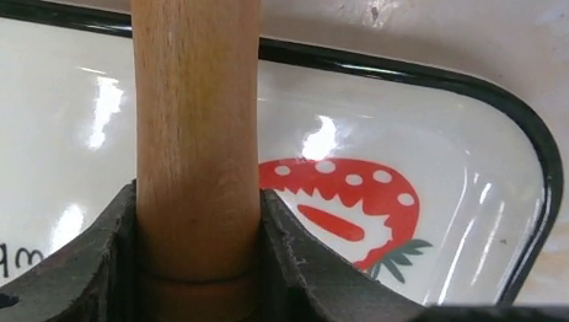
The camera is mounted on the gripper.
1. Of the spot at pixel (180,35) and the spot at pixel (438,119), which is a longer way from the camera?
Between the spot at pixel (180,35) and the spot at pixel (438,119), the object deeper in the scene is the spot at pixel (438,119).
2. Work out whether the spot at pixel (519,160) or the spot at pixel (183,149) is the more distant one.
Of the pair the spot at pixel (519,160) and the spot at pixel (183,149), the one farther out is the spot at pixel (519,160).
3. distance camera the spot at pixel (489,43)
A rough figure will do.
Looking through the camera, the spot at pixel (489,43) is about 16 centimeters away.
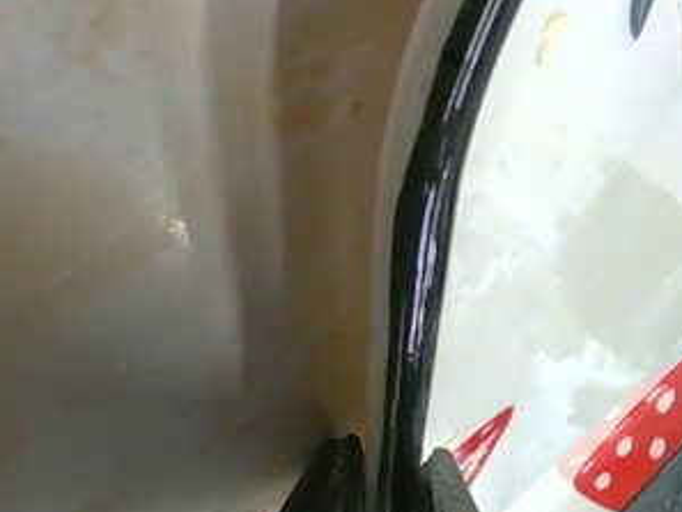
4. Of the spot at pixel (662,97) and the spot at pixel (10,99), which is a longer way from the camera?
Between the spot at pixel (662,97) and the spot at pixel (10,99), the object deeper in the scene is the spot at pixel (662,97).
5. Work out whether the spot at pixel (664,95) or the spot at pixel (589,363) is the more distant one.
Of the pair the spot at pixel (664,95) and the spot at pixel (589,363), the one farther out is the spot at pixel (589,363).
6. distance camera the spot at pixel (244,467)
A rough figure will do.
Looking through the camera, the spot at pixel (244,467) is about 13 centimeters away.
